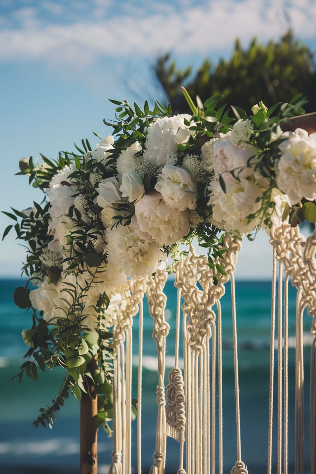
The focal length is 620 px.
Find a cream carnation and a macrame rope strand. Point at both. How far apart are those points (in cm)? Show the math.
Cream carnation: pixel (133, 251), depth ~ 117.7 cm
Macrame rope strand: pixel (236, 368), depth ~ 121.9 cm
Gap across the image ~ 30.3 cm
Depth gap = 121.9 - 117.7 = 4.2 cm
Total distance = sqrt(gap across the image**2 + depth gap**2) = sqrt(30.3**2 + 4.2**2) = 30.6 cm
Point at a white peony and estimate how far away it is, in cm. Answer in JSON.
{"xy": [235, 204], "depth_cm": 97.5}
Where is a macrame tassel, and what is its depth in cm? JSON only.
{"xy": [176, 390], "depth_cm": 134.0}
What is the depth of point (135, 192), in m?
1.114
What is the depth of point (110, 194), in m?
1.194
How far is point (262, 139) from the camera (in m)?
0.972
